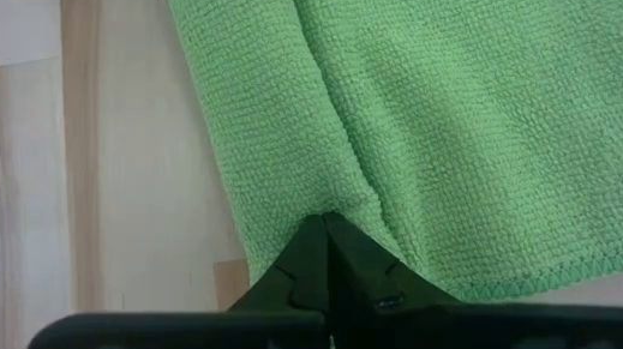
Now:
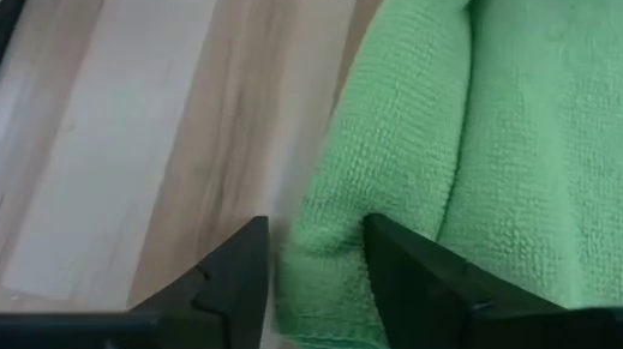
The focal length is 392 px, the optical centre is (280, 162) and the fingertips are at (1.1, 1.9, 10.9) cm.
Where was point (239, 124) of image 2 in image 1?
out of view
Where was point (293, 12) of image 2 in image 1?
[6, 92]
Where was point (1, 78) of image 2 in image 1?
out of view
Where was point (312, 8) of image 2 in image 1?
[23, 82]
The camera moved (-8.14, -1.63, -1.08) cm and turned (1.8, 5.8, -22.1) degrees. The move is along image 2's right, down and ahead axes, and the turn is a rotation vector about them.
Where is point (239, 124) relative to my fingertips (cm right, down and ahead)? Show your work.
Same point in image 1: out of view, so can't triangulate
Depth by eye: about 11.5 cm
Right of the camera = (x - centre x) * depth / focal length = (239 - 280) * 11.5 / 392 = -1.2 cm
Down from the camera = (y - centre y) * depth / focal length = (124 - 162) * 11.5 / 392 = -1.1 cm
Offset = (right, down, depth) - fingertips = (-1.2, -1.1, 11.5) - (1.1, 1.9, 10.9) = (-2.3, -3.0, 0.6) cm
Between the fingers? no
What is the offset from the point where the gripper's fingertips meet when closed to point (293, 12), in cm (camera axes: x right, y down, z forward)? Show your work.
Same point in image 1: (6, 92)
Lens distortion: small
Corrected for the turn = (6, 92) rotated by (-1.8, -5.8, 22.1) degrees = (-5, -12)
Parallax in x = -5 - 293 = -298 px
Pixels from centre = -5 - 280 = -285 px
Depth = (focal length * move right - pixels from centre * move ahead) / parallax = (392 * (-8.14) - (-285) * (-1.08)) / (-298) = (-3190.88 - 307.8) / (-298) = -3498.68 / (-298) = 11.7 cm
Right of the camera = (x - centre x) * depth / focal length = (293 - 280) * 11.7 / 392 = 0.4 cm
Down from the camera = (y - centre y) * depth / focal length = (12 - 162) * 11.7 / 392 = -4.5 cm
Offset = (right, down, depth) - fingertips = (0.4, -4.5, 11.7) - (1.1, 1.9, 10.9) = (-0.7, -6.4, 0.8) cm
Between the fingers? no
